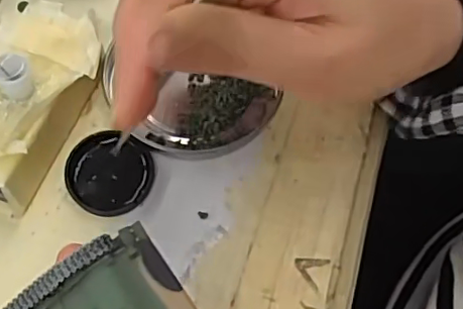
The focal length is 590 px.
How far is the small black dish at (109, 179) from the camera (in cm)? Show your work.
Endpoints: (64, 173), (155, 173)
Physical size ≈ 3.8 cm
Apparent size = 155 - 64 = 91 px
Depth = focal length × physical size / apparent size = 590 × 3.8 / 91 = 24.6 cm
